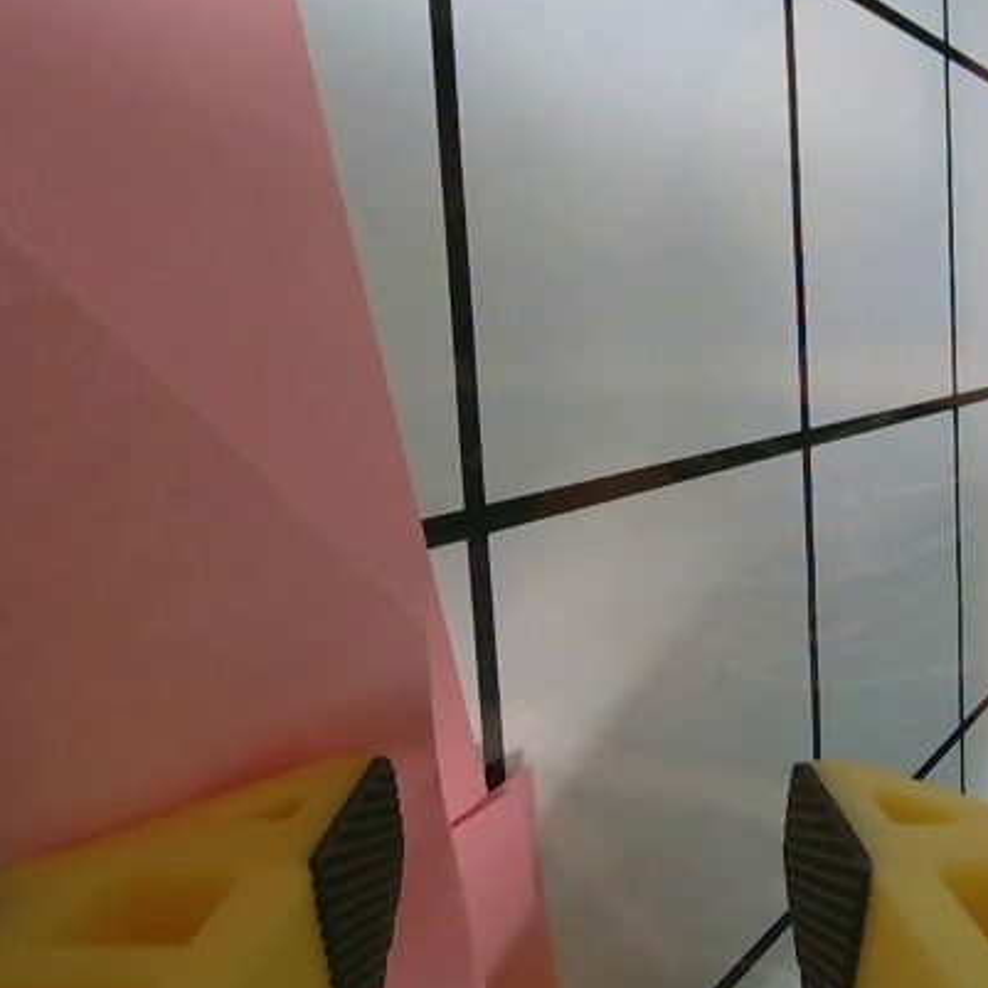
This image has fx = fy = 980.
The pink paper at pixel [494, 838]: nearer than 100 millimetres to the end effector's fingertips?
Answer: yes
